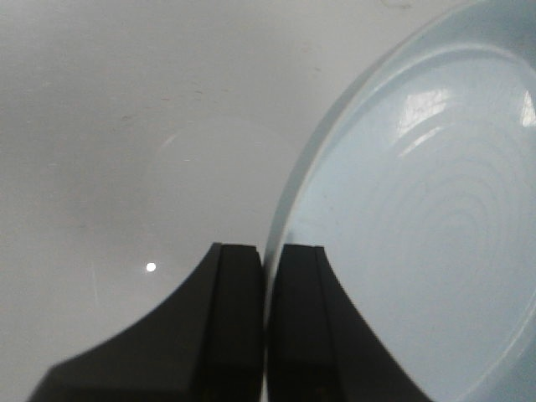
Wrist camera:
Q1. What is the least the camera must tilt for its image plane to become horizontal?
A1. Roughly 22°.

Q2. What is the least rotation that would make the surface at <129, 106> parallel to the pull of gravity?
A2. Roughly 90°.

